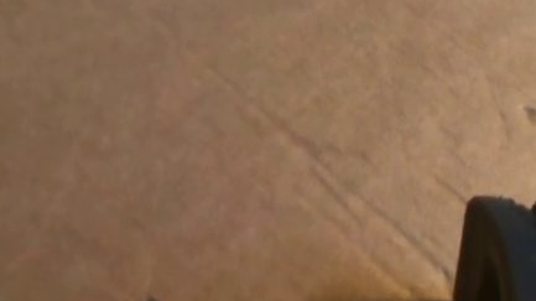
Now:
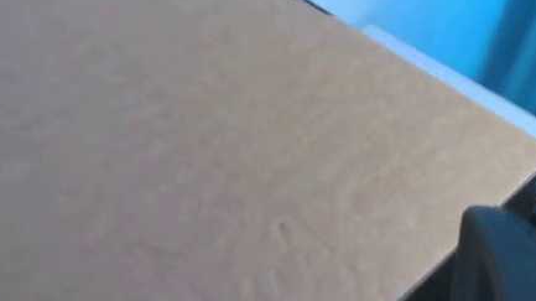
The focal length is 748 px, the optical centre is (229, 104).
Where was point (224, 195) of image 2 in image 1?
[382, 30]
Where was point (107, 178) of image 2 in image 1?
out of view
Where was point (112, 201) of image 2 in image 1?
[185, 16]
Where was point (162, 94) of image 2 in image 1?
out of view
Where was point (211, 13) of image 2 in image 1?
out of view
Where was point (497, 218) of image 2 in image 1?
on the gripper
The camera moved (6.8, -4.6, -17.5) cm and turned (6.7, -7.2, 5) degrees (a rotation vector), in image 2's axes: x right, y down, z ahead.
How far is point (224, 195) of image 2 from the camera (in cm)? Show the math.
Same point in image 1: (382, 30)
Lens distortion: small
Corrected for the turn = (382, 30) rotated by (-6.7, 7.2, -5) degrees = (478, 99)
Disparity in x = 478 − 224 = 254 px
Pixels from centre = 478 − 229 = 249 px
Depth = (focal length × move right − pixels from centre × move ahead) / disparity = (748 × 6.8 − 249 × (-17.5)) / 254 = (5086.4 − (-4357.5)) / 254 = 9443.9 / 254 = 37.2 cm
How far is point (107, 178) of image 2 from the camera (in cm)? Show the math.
Same point in image 1: out of view, so can't triangulate
Estimated depth ≈ 36.8 cm
